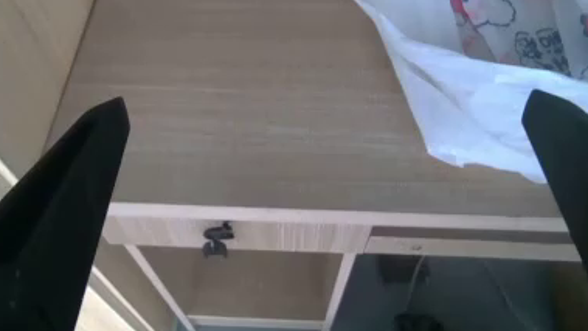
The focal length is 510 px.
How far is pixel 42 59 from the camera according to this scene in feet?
1.49

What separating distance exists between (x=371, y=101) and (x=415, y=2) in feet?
0.39

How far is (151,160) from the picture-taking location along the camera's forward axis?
0.47 metres

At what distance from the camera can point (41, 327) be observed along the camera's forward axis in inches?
3.36

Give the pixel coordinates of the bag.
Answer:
[494,16]

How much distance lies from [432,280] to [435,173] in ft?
2.34

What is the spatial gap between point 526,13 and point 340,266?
37.6 centimetres

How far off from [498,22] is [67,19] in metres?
0.45

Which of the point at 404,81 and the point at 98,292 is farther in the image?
the point at 98,292

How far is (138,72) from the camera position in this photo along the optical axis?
1.698ft

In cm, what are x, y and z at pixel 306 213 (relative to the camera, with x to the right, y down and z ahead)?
(0.8, 4.1, 44.9)

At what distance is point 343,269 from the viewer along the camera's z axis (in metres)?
0.69

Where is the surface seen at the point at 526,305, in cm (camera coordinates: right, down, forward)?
(47.4, 28.6, 111.0)

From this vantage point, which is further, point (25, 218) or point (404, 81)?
point (404, 81)

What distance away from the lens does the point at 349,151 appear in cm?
48.1

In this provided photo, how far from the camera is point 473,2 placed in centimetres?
57.3

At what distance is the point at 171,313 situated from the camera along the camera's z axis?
99.8cm

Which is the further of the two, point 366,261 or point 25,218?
point 366,261
